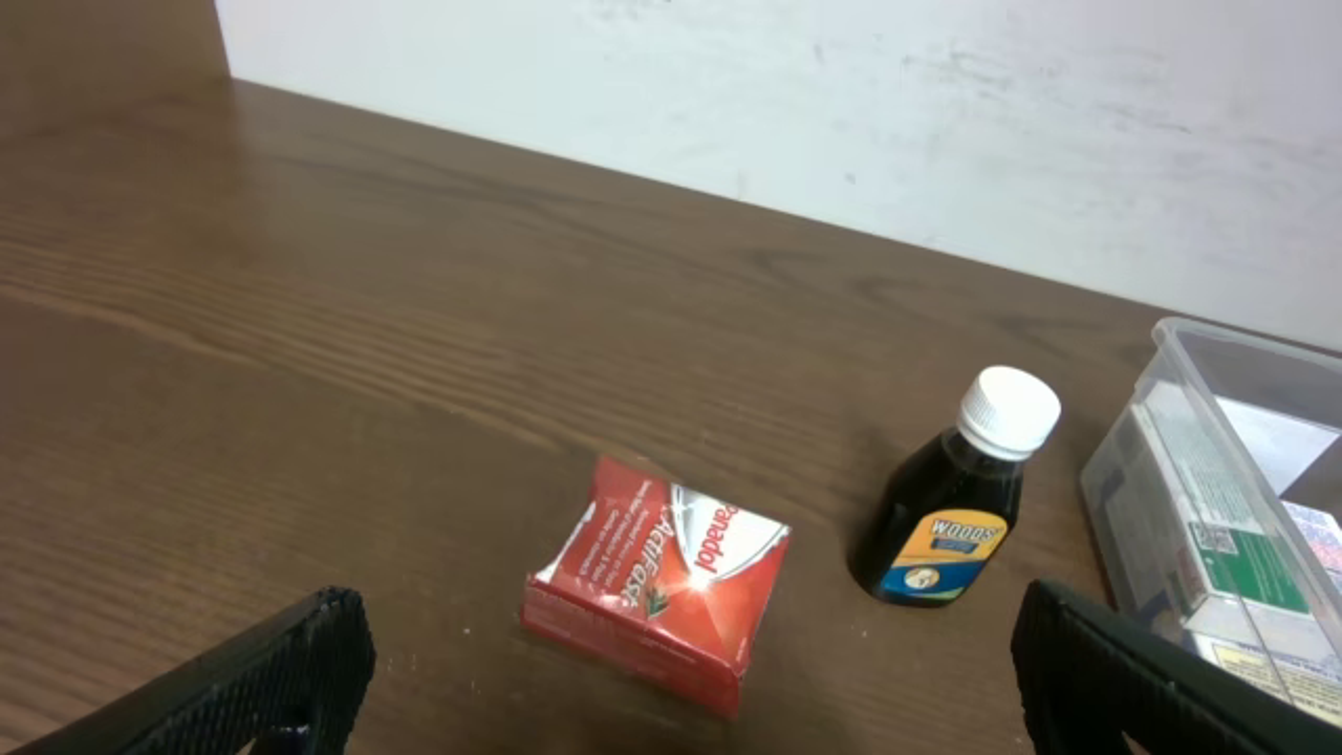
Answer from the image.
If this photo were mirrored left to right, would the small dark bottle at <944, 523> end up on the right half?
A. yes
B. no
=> B
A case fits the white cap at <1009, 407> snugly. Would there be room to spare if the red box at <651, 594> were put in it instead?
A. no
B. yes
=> A
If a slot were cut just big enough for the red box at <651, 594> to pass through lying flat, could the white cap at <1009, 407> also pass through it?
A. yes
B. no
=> A
